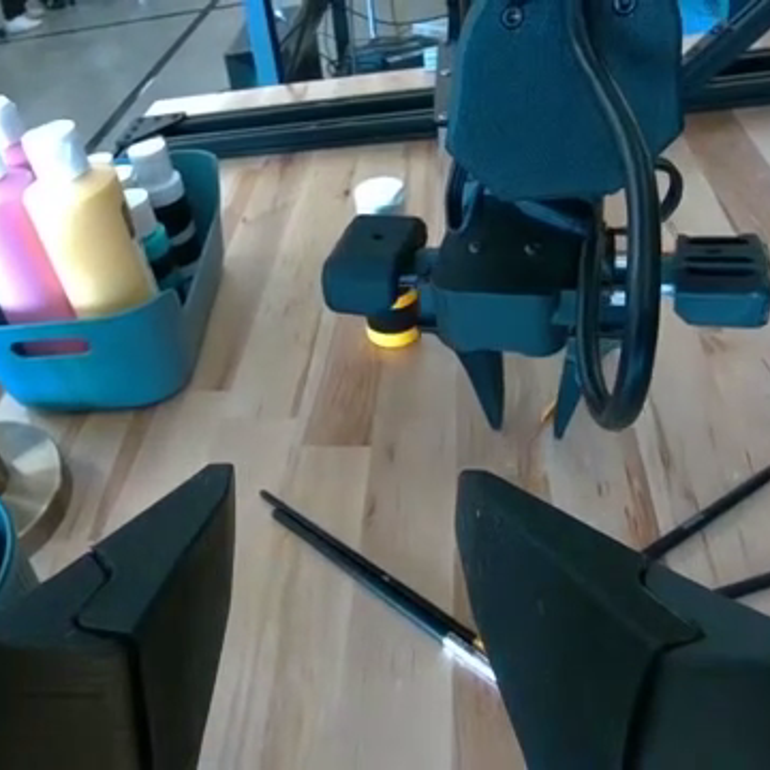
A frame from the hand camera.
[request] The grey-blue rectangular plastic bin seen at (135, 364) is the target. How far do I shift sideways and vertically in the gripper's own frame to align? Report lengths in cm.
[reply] Left 9.9 cm / down 6.6 cm
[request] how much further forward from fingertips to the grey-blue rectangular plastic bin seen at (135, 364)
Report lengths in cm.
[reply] About 28.1 cm
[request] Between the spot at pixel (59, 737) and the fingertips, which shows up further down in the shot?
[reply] The spot at pixel (59, 737)
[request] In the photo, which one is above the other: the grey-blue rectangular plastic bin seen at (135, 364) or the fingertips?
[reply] The grey-blue rectangular plastic bin seen at (135, 364)
